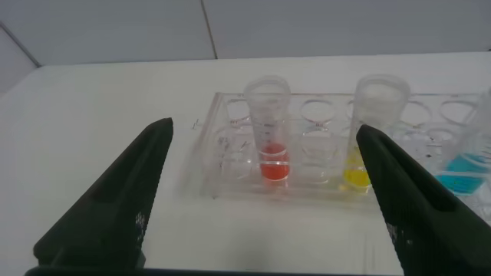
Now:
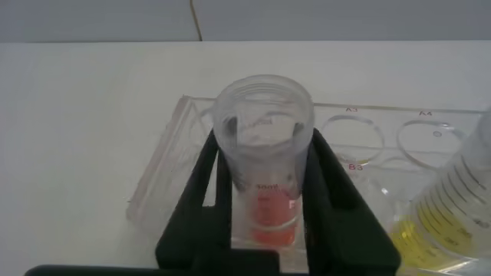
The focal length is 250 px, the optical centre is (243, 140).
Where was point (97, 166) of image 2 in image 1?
hidden
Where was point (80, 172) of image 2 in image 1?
hidden
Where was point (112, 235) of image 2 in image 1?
[160, 194]
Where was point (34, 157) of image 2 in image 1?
[94, 149]
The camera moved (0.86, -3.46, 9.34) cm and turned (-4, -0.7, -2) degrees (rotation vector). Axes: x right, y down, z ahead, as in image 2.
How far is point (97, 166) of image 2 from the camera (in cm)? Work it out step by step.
Same point in image 1: hidden, so can't triangulate
Estimated depth ≈ 22.7 cm
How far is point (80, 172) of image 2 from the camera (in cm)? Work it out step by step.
Same point in image 1: hidden, so can't triangulate
Estimated depth ≈ 22.6 cm
